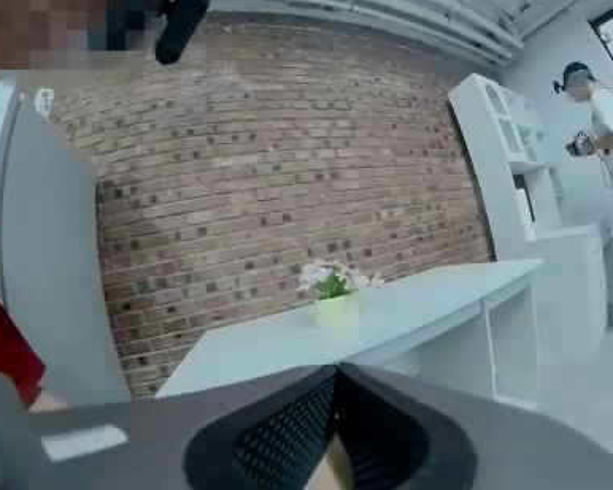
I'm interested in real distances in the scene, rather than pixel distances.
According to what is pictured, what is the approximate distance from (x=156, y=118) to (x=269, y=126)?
53.7 centimetres

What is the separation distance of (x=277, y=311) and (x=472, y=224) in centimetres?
133.8

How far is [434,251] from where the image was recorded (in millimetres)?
1247

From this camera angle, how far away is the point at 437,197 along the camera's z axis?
1304 mm

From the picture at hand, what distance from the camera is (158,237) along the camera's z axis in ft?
3.02

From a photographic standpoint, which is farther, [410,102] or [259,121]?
[410,102]

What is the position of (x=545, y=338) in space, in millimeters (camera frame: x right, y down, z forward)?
(1442, 582, 988)

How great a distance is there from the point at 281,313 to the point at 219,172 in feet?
2.19

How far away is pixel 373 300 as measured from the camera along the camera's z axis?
2.722ft

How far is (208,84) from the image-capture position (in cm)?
104.7

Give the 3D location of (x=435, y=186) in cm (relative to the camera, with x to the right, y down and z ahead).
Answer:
(78.4, -36.5, 131.3)

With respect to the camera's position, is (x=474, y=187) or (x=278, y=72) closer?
(x=278, y=72)

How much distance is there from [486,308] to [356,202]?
0.76 metres

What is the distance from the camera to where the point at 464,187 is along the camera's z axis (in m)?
1.38

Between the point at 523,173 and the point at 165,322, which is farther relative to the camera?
the point at 523,173

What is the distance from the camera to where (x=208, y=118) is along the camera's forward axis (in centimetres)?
103.0

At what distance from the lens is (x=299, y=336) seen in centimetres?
60.7

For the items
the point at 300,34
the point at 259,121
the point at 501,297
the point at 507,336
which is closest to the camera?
the point at 501,297

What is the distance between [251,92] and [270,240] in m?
0.76

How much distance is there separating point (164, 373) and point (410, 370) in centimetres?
107.5

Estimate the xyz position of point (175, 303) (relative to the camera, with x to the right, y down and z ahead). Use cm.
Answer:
(-53.1, 23.3, 90.6)

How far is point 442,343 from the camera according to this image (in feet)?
2.61

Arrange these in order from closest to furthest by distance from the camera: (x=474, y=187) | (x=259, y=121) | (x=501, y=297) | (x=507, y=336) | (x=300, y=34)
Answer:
(x=501, y=297) < (x=507, y=336) < (x=259, y=121) < (x=300, y=34) < (x=474, y=187)
